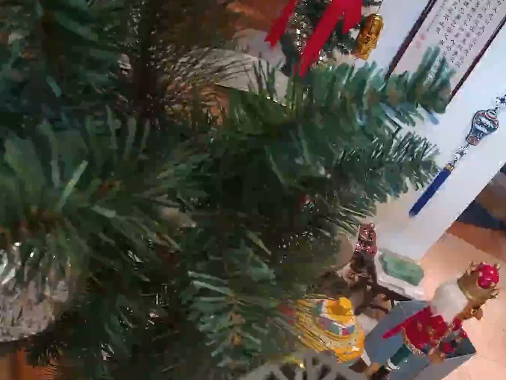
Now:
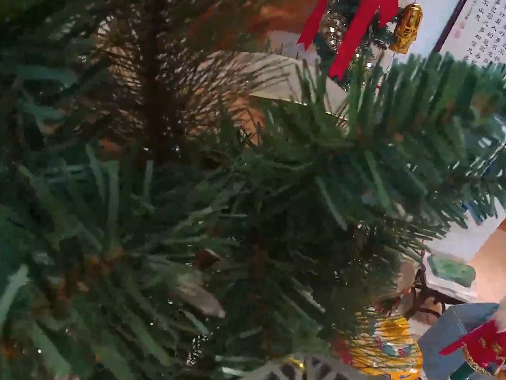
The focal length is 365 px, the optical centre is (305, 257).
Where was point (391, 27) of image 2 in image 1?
[354, 33]
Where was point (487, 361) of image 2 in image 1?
[422, 343]
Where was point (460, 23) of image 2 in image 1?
[420, 35]
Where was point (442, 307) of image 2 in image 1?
[391, 304]
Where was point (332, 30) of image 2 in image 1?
[298, 32]
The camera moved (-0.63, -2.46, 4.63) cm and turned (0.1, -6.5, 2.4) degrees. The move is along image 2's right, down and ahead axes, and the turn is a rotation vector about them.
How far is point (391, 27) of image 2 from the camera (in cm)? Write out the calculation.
Same point in image 1: (354, 33)
Lens distortion: too large to triangulate
Depth by eye ≈ 87.8 cm
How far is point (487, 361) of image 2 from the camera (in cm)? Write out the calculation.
Same point in image 1: (422, 343)
Lens distortion: too large to triangulate
Depth by eye ≈ 57.1 cm
